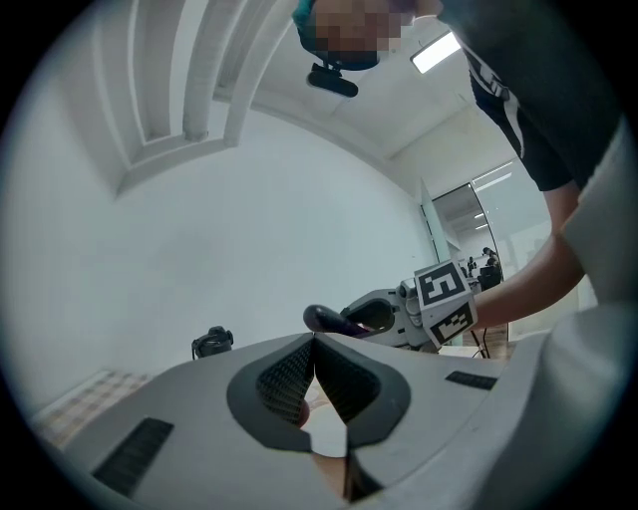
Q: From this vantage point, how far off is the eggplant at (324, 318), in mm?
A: I'd say 204mm.
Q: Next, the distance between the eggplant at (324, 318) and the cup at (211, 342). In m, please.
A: 0.284m or so.
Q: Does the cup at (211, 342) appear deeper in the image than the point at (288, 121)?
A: No
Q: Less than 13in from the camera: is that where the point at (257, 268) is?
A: No
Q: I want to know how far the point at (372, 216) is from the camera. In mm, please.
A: That's 1307mm.
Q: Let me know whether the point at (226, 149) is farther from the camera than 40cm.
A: Yes
